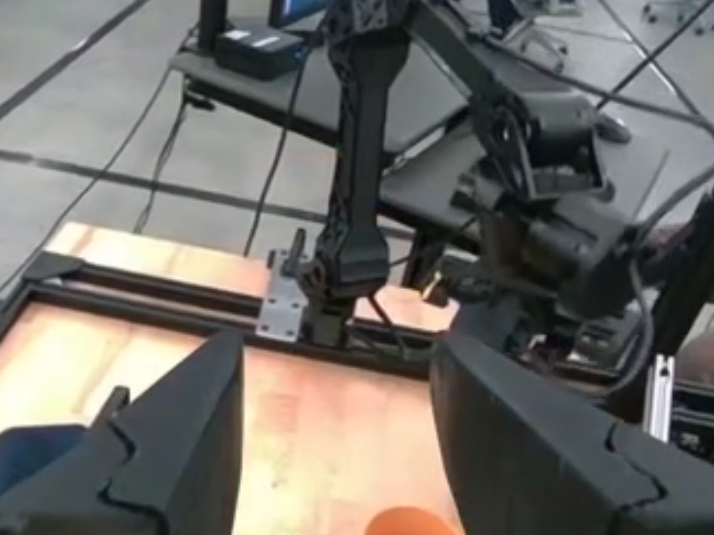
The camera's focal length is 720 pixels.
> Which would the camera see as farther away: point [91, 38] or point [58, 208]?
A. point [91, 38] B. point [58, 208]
A.
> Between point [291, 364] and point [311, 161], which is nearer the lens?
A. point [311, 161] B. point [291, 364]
B.
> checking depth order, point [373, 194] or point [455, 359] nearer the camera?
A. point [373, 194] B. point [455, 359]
B.
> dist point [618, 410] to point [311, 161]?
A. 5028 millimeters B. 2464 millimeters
B.
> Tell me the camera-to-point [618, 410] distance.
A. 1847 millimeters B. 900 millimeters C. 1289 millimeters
B.
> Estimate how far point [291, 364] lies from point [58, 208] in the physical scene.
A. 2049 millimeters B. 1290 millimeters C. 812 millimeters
A.
